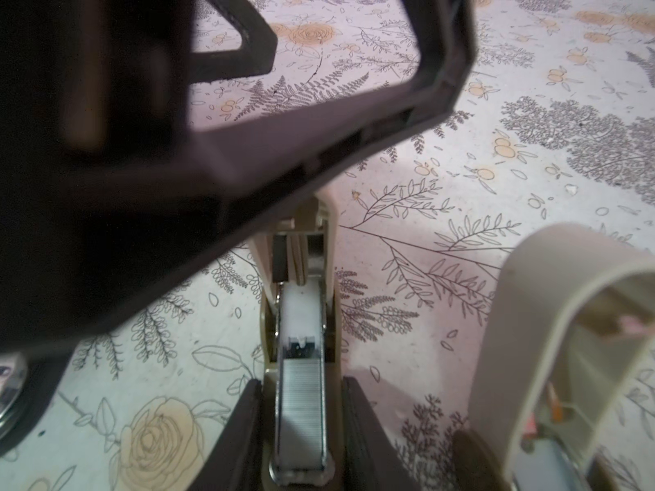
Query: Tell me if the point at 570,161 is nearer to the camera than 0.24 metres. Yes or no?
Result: Yes.
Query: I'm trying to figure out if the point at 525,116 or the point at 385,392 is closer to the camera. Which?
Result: The point at 385,392.
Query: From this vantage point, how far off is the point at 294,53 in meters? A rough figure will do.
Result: 0.23 metres.
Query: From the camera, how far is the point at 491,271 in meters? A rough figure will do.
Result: 0.13 metres.
